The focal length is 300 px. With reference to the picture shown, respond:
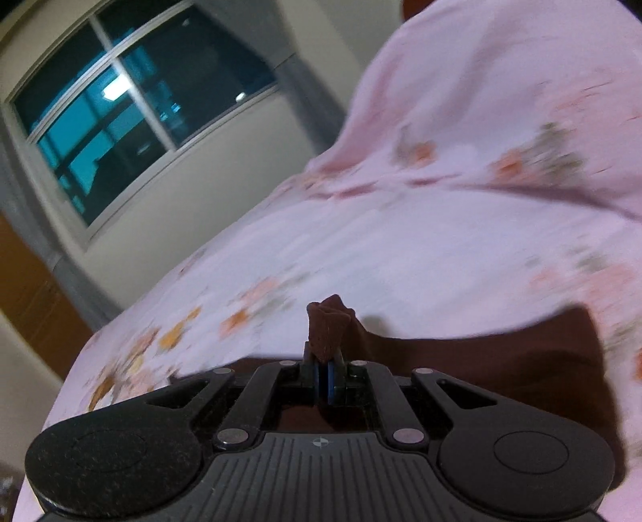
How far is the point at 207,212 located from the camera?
1616 mm

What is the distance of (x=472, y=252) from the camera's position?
24.1 cm

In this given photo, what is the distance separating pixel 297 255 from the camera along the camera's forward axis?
43.8 cm

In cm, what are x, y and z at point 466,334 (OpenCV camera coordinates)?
(9.9, 3.8, 18.6)

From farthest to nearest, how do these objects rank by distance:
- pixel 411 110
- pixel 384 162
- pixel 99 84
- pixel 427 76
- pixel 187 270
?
pixel 99 84
pixel 187 270
pixel 384 162
pixel 411 110
pixel 427 76

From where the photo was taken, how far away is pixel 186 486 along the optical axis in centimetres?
3.9

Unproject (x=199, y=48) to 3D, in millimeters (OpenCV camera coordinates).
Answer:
(-726, -1362, 1266)

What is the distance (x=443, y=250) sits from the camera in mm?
264

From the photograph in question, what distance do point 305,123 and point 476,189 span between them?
4.753 feet

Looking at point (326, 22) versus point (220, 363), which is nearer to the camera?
point (220, 363)

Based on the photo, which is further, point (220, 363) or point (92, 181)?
point (92, 181)

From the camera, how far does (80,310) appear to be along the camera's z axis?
4.773ft

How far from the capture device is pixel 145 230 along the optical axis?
1561 millimetres

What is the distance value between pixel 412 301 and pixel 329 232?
0.735 ft

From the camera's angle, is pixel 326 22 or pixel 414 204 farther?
pixel 326 22

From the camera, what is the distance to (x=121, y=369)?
20.58 inches

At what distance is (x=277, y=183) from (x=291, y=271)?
1.371 meters

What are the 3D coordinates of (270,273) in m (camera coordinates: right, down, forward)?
(-0.077, -0.009, 0.442)

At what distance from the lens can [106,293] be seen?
1611 millimetres

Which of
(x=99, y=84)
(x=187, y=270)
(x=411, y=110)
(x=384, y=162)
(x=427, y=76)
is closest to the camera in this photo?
(x=427, y=76)

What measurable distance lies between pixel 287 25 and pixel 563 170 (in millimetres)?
1799

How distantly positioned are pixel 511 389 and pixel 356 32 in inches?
68.66

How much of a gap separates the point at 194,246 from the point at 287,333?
1564 mm
